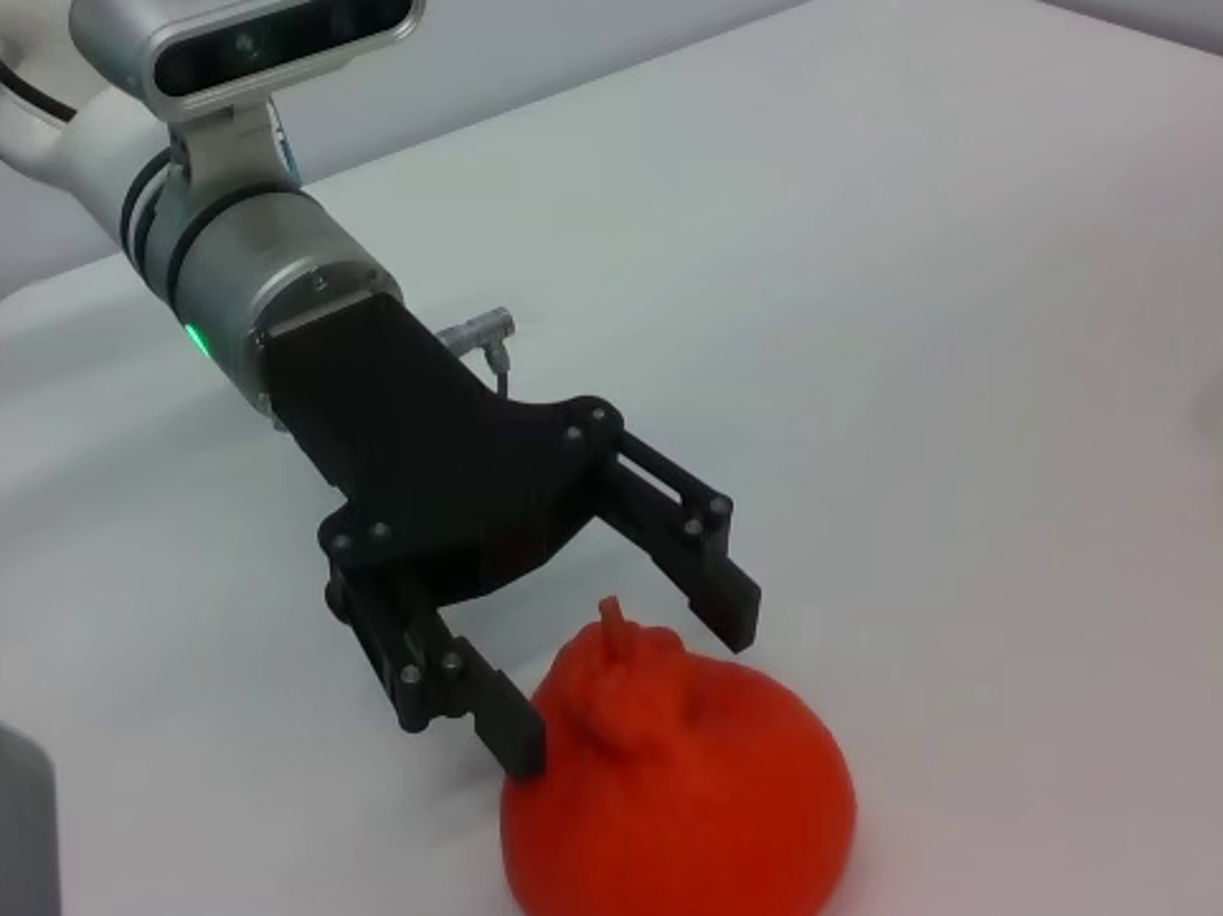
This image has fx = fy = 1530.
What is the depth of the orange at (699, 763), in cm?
36.7
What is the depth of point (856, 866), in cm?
37.2
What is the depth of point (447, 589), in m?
0.390
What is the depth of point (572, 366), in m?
0.627
